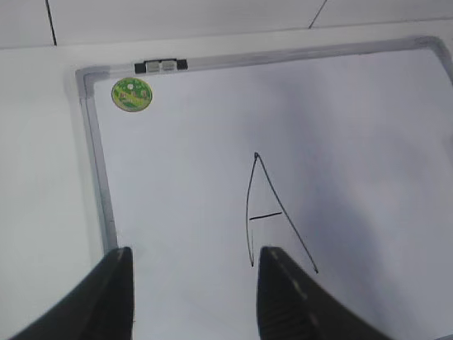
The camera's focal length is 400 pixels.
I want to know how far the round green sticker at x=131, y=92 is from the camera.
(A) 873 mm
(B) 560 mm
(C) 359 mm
B
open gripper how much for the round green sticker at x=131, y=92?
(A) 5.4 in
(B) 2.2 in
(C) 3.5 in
B
